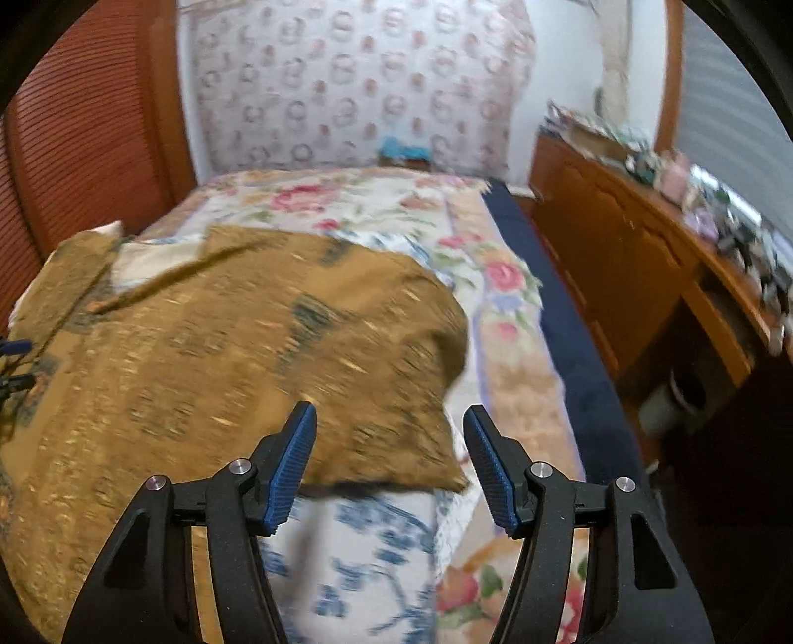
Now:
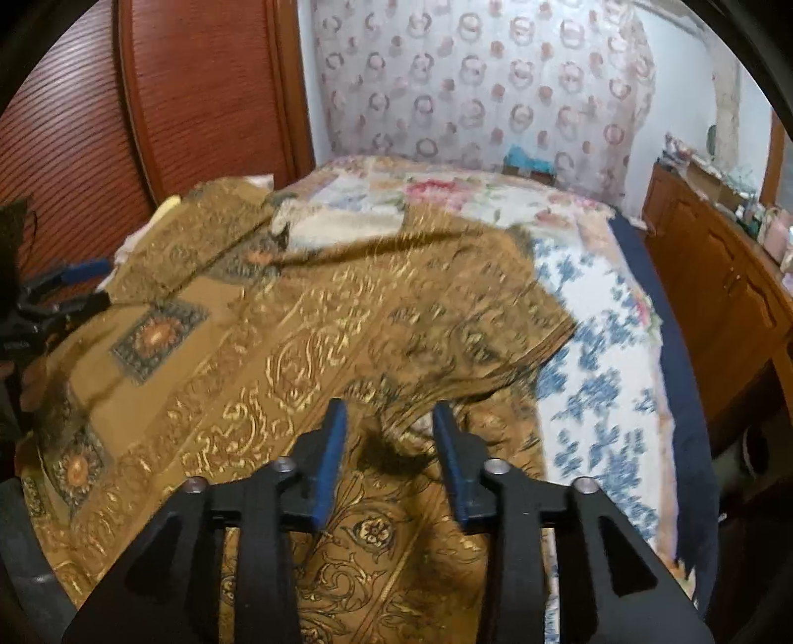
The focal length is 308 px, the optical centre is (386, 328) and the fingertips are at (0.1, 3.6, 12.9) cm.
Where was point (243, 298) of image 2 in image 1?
[80, 345]
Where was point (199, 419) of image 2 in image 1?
[56, 449]
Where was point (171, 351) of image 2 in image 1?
[42, 398]
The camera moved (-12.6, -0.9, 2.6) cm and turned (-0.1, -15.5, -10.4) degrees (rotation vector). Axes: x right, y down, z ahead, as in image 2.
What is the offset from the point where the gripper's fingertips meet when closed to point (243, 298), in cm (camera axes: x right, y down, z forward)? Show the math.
Match in image 1: (80, 345)
Lens distortion: too large to triangulate
Estimated depth ≈ 24.7 cm
Right of the camera ≈ -12.4 cm
Down from the camera ≈ -2.6 cm
From the fingertips = (right, down, depth) - fingertips = (-12.4, -2.6, 24.7) - (0.1, 3.6, 12.9) = (-12.5, -6.2, 11.8) cm
Would closing now pinch that exact spot? no
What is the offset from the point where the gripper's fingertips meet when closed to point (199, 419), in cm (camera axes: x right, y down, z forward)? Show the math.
Match in image 1: (56, 449)
Lens distortion: too large to triangulate
Estimated depth ≈ 16.9 cm
Right of the camera ≈ -12.3 cm
Down from the camera ≈ 6.0 cm
From the fingertips = (right, down, depth) - fingertips = (-12.3, 6.0, 16.9) - (0.1, 3.6, 12.9) = (-12.4, 2.4, 4.0) cm
Would closing now pinch that exact spot? no
